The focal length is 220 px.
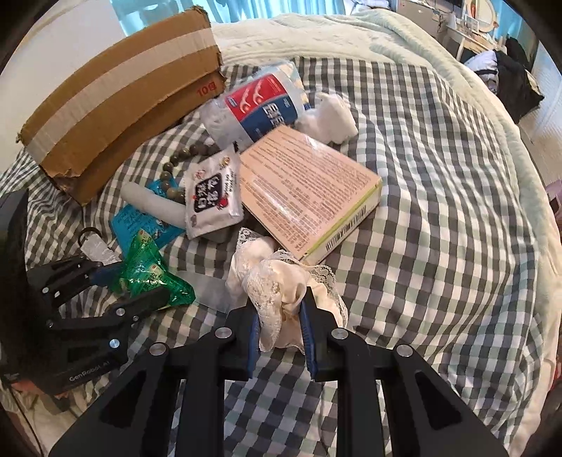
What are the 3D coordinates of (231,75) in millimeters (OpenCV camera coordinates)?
(-77, -248, 262)

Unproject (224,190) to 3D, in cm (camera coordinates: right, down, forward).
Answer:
(-4.0, -3.2, 14.9)

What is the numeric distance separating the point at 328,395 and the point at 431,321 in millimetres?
87

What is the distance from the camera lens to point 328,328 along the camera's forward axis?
8.2 cm

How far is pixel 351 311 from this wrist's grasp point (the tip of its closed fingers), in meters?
0.049

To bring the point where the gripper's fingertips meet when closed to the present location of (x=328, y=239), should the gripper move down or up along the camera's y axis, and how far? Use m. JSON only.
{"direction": "up", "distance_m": 0.033}

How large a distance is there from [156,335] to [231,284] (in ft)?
0.332

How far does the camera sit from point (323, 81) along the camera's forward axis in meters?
0.237

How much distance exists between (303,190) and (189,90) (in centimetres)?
22.2

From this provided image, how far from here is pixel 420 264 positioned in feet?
0.415

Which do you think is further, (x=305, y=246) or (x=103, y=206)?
(x=103, y=206)

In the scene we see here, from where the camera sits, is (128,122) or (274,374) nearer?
(274,374)

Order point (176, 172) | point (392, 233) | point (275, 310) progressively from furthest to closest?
point (176, 172), point (392, 233), point (275, 310)

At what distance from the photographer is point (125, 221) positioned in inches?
7.10

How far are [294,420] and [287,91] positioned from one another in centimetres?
25.0

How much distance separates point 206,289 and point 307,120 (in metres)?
0.177

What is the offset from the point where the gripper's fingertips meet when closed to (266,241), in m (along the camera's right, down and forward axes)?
(-0.010, -0.033, 0.006)

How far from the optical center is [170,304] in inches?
5.74

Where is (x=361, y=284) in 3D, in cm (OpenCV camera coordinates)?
(5.5, 3.4, 13.6)

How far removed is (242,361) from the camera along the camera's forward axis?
2.61 inches

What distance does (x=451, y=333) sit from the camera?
0.111m

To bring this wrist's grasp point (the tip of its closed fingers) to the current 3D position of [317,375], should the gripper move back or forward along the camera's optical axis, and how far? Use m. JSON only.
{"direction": "back", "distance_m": 0.066}

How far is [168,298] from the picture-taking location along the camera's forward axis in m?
0.139

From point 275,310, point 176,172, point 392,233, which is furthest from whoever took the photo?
point 176,172

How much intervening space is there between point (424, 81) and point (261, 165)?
0.945ft

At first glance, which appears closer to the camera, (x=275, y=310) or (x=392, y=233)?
(x=275, y=310)

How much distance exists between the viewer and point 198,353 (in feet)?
0.206
